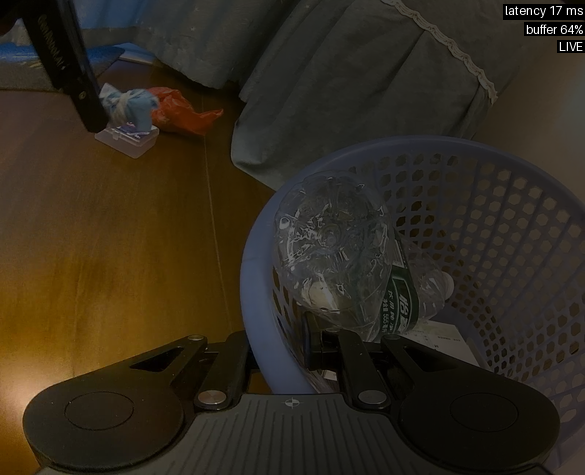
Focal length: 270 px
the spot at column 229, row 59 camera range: 501 mm
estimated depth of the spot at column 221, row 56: 487 mm
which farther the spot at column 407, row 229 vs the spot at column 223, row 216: The spot at column 223, row 216
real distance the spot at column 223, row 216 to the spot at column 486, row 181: 305 mm
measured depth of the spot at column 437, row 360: 65 mm
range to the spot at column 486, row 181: 145 mm
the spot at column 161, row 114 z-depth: 354 mm
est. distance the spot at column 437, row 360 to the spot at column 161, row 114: 446 mm
